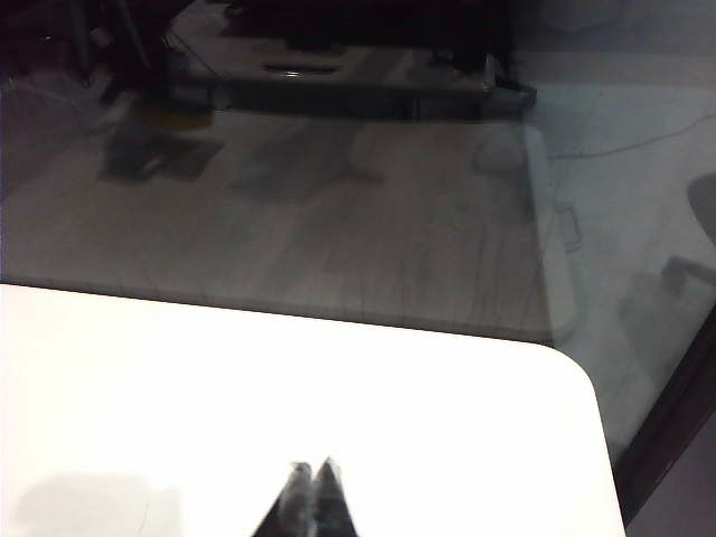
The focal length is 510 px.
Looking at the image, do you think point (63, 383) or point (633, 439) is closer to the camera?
point (63, 383)

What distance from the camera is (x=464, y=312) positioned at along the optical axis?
1.652 feet

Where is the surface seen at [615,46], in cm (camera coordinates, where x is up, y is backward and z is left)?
(14.4, -33.4, -16.4)

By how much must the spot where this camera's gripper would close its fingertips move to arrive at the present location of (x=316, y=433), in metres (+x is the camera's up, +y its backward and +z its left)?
(-0.100, -0.325, 0.031)

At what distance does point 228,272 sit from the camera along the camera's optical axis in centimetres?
51.2

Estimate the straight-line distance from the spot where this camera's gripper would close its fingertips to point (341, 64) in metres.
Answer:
0.32

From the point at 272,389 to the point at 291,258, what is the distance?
12.2cm

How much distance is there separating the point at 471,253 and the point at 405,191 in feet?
0.28

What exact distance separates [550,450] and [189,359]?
326 millimetres

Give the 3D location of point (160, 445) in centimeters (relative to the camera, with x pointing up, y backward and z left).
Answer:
(-14.4, -41.2, 16.4)

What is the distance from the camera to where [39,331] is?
1.653 ft

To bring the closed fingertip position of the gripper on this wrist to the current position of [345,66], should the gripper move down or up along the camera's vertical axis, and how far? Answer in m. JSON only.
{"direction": "up", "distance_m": 0.178}

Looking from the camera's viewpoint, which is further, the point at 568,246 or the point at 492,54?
the point at 568,246

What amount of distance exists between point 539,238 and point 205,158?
0.29 metres

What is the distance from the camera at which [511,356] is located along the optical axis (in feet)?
1.58

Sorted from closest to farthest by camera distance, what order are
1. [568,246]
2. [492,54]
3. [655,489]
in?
[492,54] < [568,246] < [655,489]

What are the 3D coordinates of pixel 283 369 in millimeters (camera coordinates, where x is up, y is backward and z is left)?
(-95, -468, 74)

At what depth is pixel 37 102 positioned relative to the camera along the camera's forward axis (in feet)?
1.34

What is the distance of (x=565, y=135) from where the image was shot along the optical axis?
377mm

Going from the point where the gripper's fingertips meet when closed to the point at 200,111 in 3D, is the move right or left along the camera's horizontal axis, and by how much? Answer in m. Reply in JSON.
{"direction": "left", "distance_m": 0.118}

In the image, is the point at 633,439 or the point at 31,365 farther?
the point at 633,439

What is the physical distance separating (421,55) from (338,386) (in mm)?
280

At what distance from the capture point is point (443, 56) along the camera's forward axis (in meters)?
0.35

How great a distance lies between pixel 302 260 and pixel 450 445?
212mm

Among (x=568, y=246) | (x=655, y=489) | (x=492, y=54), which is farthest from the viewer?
(x=655, y=489)

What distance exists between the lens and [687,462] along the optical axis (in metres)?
0.52

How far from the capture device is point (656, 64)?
1.112 feet
